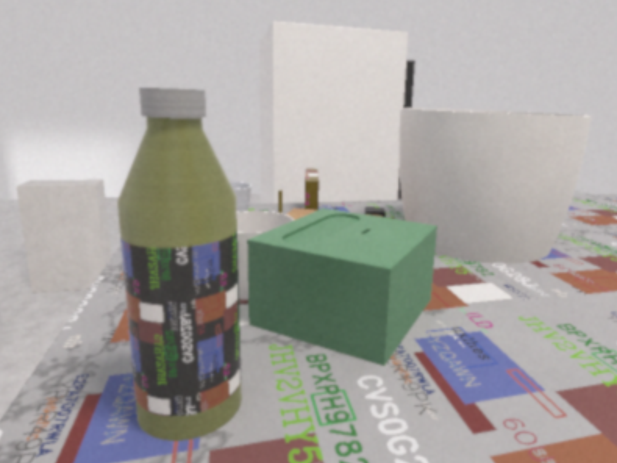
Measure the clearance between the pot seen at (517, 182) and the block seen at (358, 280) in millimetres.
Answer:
approximately 108 mm
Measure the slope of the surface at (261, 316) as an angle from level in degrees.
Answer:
approximately 90 degrees
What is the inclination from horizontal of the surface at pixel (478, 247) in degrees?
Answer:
approximately 76 degrees
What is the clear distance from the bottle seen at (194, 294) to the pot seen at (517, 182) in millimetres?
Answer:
approximately 291 mm
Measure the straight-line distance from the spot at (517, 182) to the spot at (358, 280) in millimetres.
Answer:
approximately 250 mm
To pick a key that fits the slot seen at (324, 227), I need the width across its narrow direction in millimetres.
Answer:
approximately 32 mm
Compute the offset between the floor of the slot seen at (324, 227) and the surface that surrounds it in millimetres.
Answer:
approximately 3 mm
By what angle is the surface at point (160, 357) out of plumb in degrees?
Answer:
approximately 0 degrees
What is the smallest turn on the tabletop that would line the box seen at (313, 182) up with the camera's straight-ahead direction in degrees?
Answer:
approximately 0 degrees
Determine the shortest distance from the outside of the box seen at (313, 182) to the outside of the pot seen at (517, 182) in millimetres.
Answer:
approximately 116 mm
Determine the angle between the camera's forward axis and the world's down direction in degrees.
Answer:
approximately 73 degrees
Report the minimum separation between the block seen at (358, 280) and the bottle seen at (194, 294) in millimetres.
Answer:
approximately 61 mm
